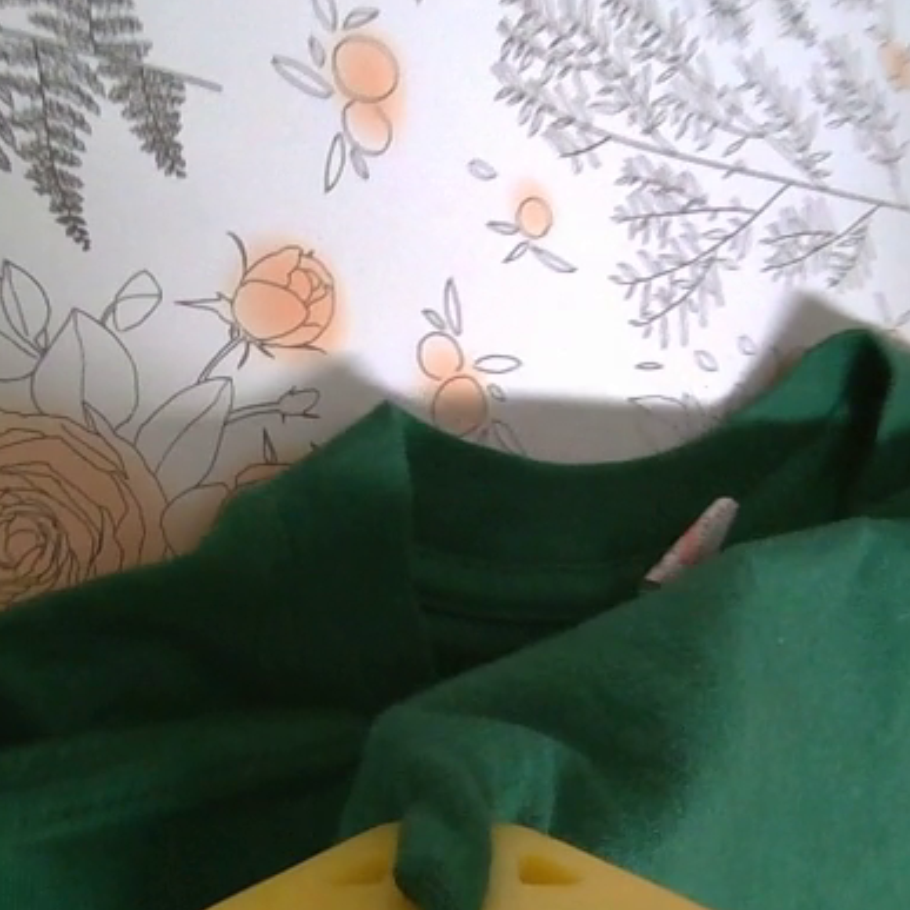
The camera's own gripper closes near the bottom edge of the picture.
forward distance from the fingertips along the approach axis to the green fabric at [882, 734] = 9.3 centimetres
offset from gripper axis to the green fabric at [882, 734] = 9.7 centimetres to the right, 5.5 centimetres down
